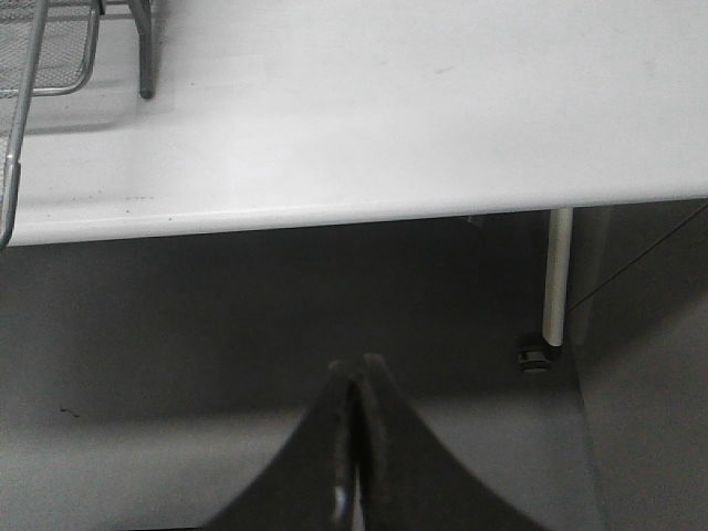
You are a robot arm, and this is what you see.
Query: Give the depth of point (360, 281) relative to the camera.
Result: About 1140 millimetres
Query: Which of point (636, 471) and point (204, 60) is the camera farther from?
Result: Point (636, 471)
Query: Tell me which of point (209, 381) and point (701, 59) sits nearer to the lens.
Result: Point (701, 59)
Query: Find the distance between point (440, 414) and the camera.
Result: About 1054 millimetres
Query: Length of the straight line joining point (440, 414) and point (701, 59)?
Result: About 771 millimetres
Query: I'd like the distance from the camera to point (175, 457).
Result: About 1027 millimetres
